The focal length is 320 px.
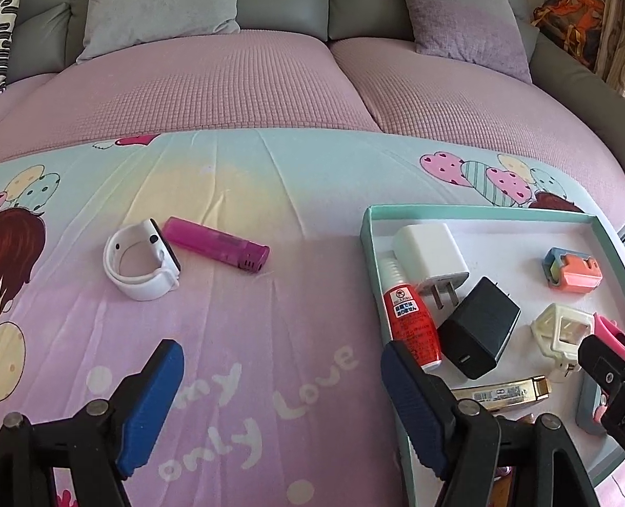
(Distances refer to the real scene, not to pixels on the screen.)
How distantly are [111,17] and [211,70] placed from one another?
1.300ft

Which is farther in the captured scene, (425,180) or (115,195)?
(425,180)

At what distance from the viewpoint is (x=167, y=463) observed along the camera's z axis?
12.8 centimetres

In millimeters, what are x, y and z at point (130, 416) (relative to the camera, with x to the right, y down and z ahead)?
(-46, 42, 63)

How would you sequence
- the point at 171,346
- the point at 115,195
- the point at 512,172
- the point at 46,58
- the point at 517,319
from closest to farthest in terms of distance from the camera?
the point at 171,346, the point at 517,319, the point at 115,195, the point at 512,172, the point at 46,58

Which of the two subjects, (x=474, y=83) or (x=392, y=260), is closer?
(x=392, y=260)

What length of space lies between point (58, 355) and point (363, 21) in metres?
0.929

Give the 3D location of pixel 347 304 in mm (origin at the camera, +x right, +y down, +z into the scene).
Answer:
(23, 32, 198)

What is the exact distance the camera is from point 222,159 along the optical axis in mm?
272

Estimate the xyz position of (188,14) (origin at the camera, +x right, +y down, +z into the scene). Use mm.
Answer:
(-257, -539, 513)

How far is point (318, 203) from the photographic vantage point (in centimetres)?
24.7

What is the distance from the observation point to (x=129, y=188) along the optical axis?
23.9cm

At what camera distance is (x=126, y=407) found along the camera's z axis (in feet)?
0.217

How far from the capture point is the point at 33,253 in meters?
0.187

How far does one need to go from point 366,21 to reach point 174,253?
2.698 ft

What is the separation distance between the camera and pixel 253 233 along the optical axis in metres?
0.223

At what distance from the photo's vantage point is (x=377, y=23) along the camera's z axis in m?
0.673

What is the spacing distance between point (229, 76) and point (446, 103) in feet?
1.097

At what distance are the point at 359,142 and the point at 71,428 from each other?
1.063ft

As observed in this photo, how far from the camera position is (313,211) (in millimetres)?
242

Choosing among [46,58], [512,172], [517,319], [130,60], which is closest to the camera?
[517,319]

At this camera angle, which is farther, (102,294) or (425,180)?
(425,180)

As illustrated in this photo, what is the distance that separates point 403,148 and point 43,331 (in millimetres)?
366
